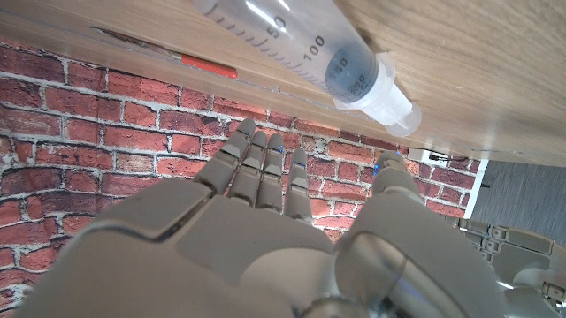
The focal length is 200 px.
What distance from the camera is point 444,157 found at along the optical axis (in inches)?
32.81

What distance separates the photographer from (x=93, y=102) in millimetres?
567

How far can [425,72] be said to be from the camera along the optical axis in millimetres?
208

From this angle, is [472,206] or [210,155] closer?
[210,155]

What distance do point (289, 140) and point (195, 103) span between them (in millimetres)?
330

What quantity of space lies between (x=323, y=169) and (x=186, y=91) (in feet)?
1.684

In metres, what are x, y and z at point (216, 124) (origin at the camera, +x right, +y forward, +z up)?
(-0.237, 0.662, 0.128)

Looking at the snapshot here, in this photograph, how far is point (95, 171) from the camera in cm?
59.4

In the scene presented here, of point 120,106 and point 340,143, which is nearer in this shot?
point 120,106

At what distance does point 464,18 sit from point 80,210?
3.005 ft

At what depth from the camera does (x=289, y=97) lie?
0.438m

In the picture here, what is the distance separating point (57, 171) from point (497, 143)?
1.176m

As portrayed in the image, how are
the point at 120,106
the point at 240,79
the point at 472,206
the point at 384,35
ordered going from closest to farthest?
the point at 384,35
the point at 240,79
the point at 120,106
the point at 472,206

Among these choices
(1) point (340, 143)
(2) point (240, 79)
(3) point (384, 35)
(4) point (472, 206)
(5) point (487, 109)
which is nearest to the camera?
(3) point (384, 35)

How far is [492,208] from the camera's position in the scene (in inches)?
64.28

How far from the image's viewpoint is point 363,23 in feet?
0.502

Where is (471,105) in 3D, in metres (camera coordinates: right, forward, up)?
(0.257, 0.272, 0.077)

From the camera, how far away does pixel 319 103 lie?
0.437 meters

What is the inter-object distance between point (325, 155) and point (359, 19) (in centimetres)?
58.2

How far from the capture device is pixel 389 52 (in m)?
0.184

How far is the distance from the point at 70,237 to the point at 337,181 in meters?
0.884

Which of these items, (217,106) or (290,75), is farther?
(217,106)

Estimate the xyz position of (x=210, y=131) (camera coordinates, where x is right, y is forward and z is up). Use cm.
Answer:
(-25.8, 66.3, 10.8)
